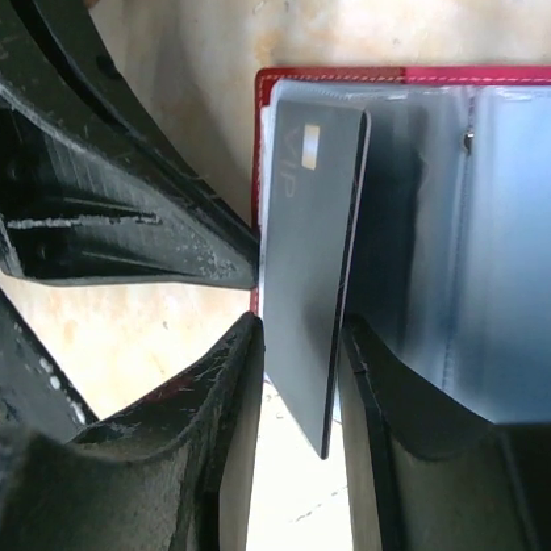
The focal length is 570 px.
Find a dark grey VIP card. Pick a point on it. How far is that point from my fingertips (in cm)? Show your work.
Where the fingertips would meet: at (302, 323), depth ~ 14.9 cm
Dark grey VIP card: at (318, 129), depth ~ 14.1 cm
Ahead = object depth - fingertip depth = 14.1 - 14.9 = -0.8 cm
Right of the fingertips ~ 0.4 cm
Down from the fingertips ~ -4.9 cm
Total distance = sqrt(ahead**2 + right**2 + down**2) = sqrt((-0.8)**2 + 0.4**2 + (-4.9)**2) = 5.0 cm
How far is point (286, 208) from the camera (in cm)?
15.8
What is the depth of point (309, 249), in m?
0.148
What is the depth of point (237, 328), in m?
0.130
